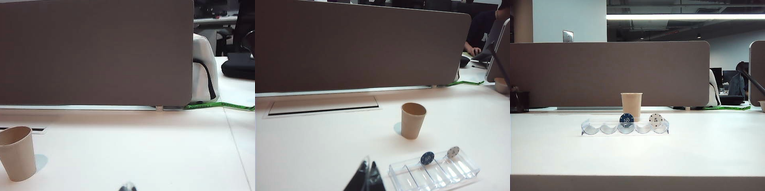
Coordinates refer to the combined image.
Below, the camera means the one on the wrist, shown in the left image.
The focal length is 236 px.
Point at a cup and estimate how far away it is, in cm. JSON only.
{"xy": [14, 152], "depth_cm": 45.0}
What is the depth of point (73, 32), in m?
0.674
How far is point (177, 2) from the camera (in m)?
0.607
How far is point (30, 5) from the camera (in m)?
0.661
